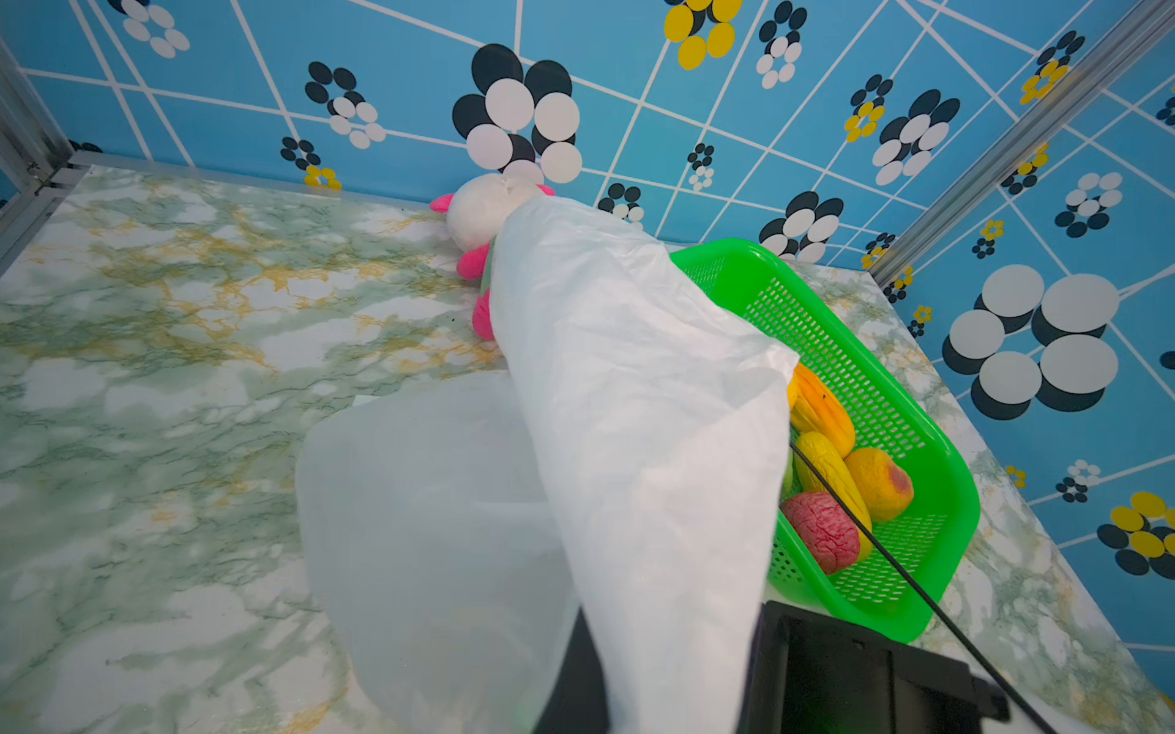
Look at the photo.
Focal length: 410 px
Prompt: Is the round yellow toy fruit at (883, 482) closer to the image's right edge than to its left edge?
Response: Yes.

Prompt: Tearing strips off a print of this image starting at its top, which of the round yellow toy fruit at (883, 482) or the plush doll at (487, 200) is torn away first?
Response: The plush doll.

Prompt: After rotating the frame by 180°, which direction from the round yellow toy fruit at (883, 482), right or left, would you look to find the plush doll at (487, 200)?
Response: Right.

